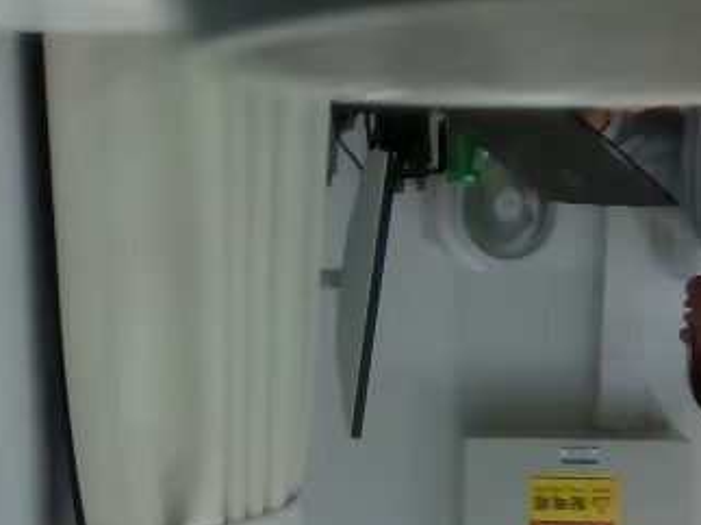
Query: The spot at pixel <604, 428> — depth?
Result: Looks like 3.254 metres.
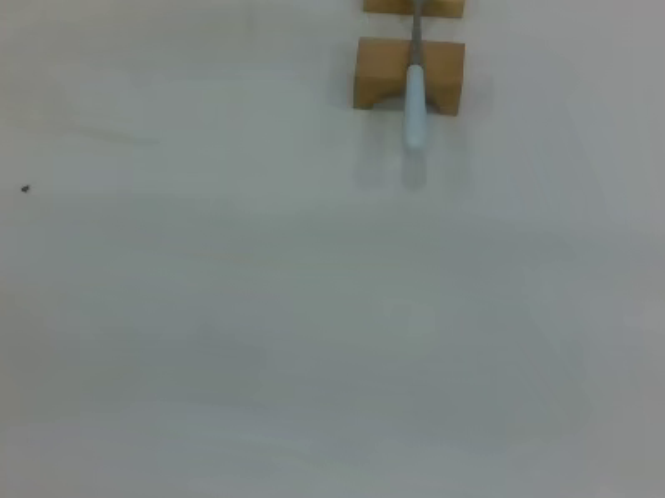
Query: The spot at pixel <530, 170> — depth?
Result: Looks like 0.573 metres.
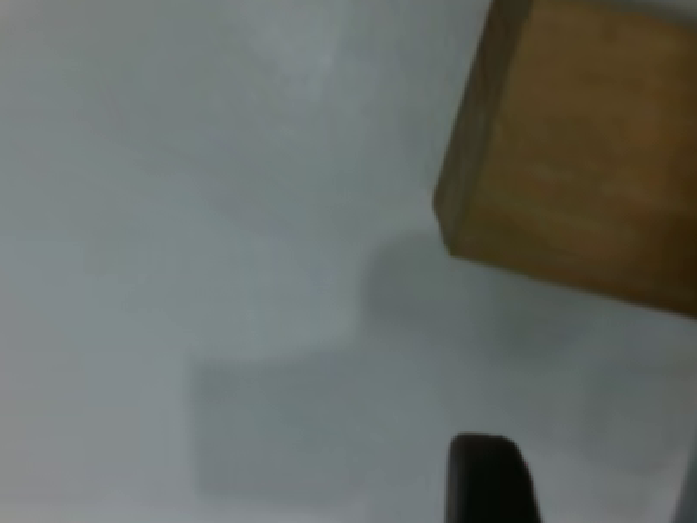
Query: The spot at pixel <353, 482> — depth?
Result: Looks like 0.157 metres.
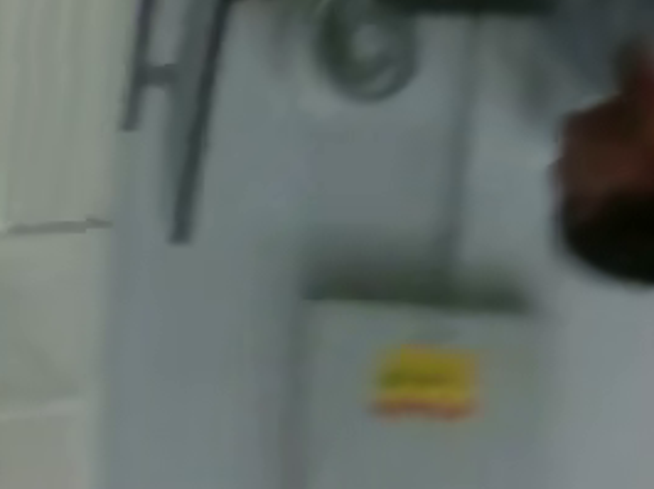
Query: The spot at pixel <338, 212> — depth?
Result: Looks like 3.273 metres.
